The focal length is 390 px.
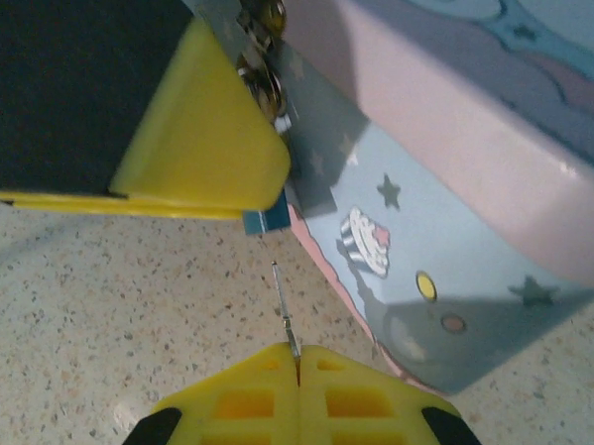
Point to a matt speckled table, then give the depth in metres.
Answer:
(95, 308), 0.185 metres

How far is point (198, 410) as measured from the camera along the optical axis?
64 mm

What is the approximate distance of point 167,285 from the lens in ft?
0.598

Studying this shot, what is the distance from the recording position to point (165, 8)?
0.066m

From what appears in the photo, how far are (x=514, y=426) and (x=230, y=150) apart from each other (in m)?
0.130

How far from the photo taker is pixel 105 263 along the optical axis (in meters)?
0.196

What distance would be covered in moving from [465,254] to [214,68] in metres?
0.054

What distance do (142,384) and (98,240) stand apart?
82 mm

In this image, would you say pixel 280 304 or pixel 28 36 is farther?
pixel 280 304

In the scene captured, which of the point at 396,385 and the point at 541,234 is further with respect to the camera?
the point at 396,385

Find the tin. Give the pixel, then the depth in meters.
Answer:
[451,178], 0.057 meters

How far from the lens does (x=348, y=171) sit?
83 millimetres

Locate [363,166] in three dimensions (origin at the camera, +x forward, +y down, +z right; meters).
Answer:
(0.078, -0.011, 0.013)

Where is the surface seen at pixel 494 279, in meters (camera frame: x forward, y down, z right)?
(0.059, 0.009, 0.030)

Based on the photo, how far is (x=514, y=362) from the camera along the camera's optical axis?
0.138m

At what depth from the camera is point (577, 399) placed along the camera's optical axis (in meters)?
0.129

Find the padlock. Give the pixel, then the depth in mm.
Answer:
(263, 87), 98 mm

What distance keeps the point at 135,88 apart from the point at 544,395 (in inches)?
6.02

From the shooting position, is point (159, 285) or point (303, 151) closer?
point (303, 151)

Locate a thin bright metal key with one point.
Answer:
(284, 312)

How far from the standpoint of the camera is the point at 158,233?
7.78 inches
